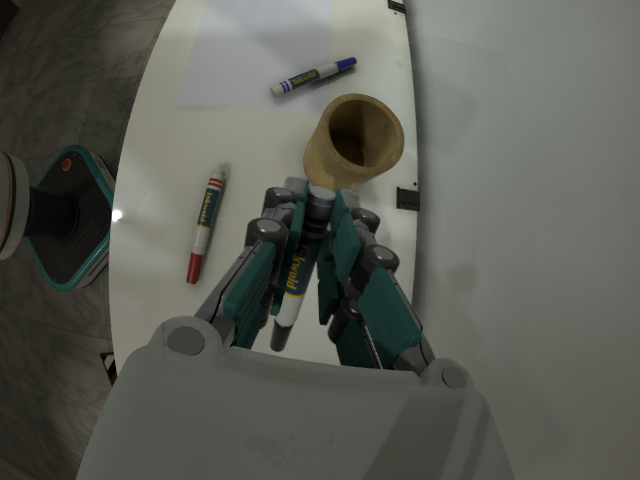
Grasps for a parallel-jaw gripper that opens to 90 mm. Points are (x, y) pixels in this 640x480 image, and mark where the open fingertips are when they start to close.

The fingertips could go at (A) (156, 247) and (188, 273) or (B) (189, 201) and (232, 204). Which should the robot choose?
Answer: B

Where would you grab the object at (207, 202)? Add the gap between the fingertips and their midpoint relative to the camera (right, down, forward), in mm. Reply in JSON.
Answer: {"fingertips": [[190, 222], [219, 229]], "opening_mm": 39, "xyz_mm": [-138, -17, 309]}

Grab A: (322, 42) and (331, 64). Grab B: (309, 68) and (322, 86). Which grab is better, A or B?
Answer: B

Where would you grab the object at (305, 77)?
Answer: [[308, 67], [322, 86]]

